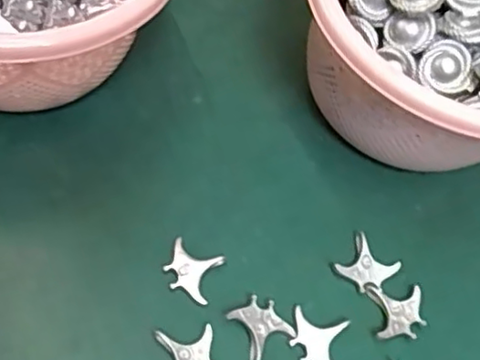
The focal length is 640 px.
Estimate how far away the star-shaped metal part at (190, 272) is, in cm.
29.2
